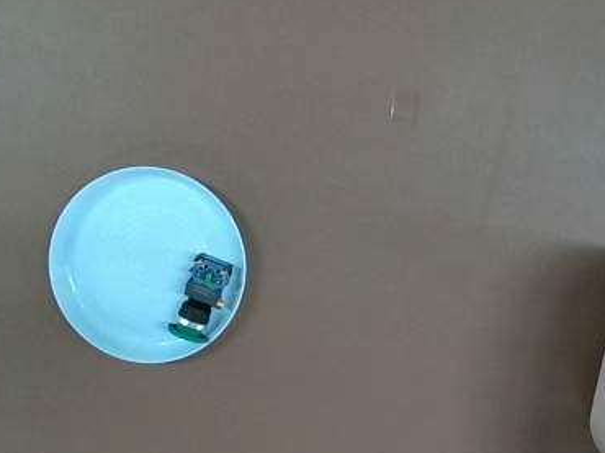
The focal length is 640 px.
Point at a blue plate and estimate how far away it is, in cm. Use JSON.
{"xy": [107, 257], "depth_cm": 60.3}
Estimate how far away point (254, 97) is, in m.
0.585
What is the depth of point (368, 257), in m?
0.600
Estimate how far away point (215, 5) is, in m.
0.577
